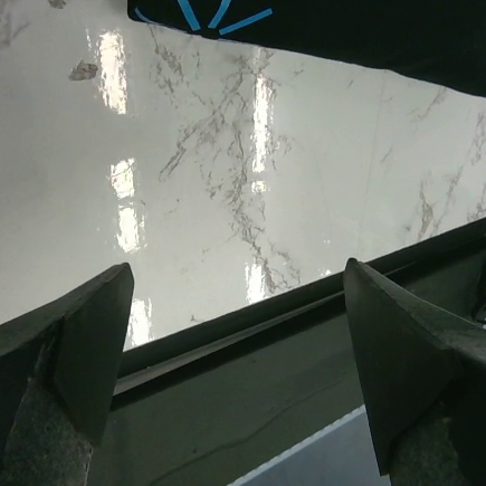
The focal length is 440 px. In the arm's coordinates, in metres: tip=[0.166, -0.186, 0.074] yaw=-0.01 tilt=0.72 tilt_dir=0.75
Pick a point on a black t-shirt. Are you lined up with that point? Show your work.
Black t-shirt: at (456, 19)
Going straight down, the gripper lands at: (155, 209)
Gap right in the picture ≈ 0.187 m
Gap up in the picture ≈ 0.082 m
Picture right, in the arm's axes = (cos(yaw), sin(yaw)) = (cos(-0.01), sin(-0.01)) = (1.000, -0.010)
Picture up, in the arm's axes = (-sin(yaw), cos(yaw)) = (0.010, 1.000)
Move = gap right · picture right + gap up · picture up = 0.187 · (1.000, -0.010) + 0.082 · (0.010, 1.000) = (0.188, 0.080) m
New position = tip + move = (0.166, -0.186) + (0.188, 0.080) = (0.354, -0.106) m
Distance to move = √(0.188² + 0.080²) = 0.204 m
Lined up (within 0.02 m)? 0.204 ≥ 0.02, so no
